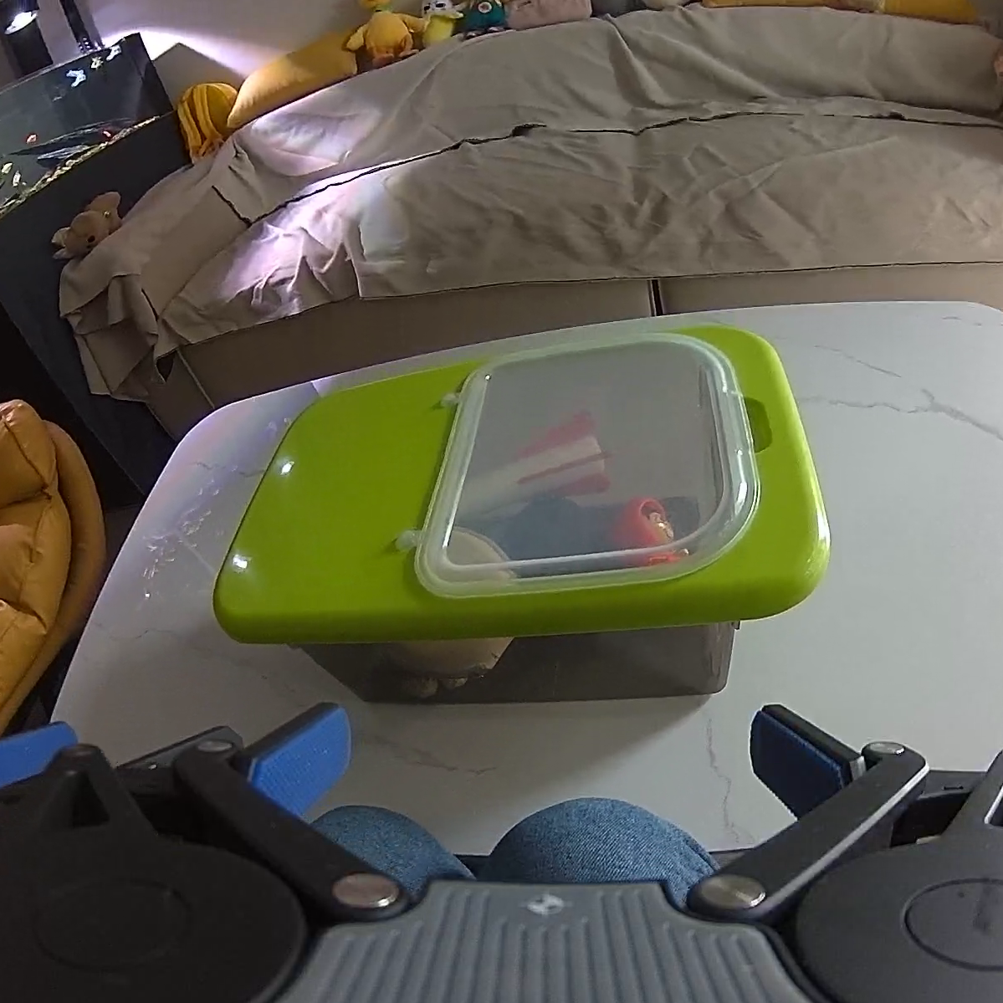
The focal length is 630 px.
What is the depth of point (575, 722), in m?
0.423
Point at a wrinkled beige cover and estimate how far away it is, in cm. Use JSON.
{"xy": [688, 141], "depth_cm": 101.3}
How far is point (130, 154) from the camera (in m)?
1.177
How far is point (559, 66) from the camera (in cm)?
116.9
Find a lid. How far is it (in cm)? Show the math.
Pixel: (599, 462)
Endpoints: (438, 477), (752, 447)
Span in the image = sqrt((752 - 438)^2 + (477 - 447)^2) = 315 px
True span: about 18.4 cm
Depth = focal length * true span / span in the image = 630 * 18.4 / 315 = 36.8 cm
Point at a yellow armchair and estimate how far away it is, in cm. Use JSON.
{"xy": [28, 564], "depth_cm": 64.1}
